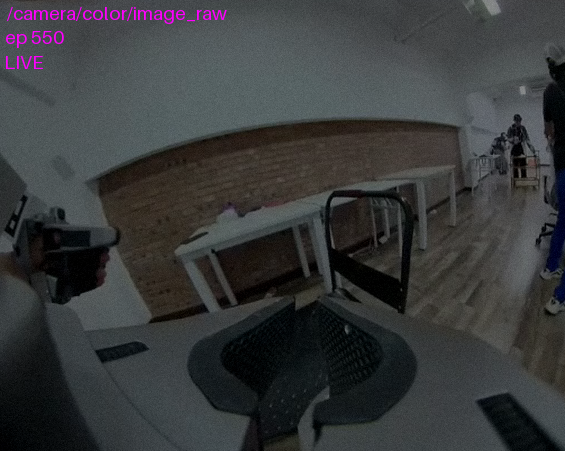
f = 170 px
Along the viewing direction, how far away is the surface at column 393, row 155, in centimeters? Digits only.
169

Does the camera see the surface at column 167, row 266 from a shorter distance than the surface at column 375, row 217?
yes

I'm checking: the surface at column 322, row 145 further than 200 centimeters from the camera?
no

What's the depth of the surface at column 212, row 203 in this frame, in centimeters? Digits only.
133

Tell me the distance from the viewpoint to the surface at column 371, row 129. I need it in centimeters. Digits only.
156

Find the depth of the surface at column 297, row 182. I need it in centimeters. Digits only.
147

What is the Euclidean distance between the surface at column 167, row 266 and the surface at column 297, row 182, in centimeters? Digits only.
134

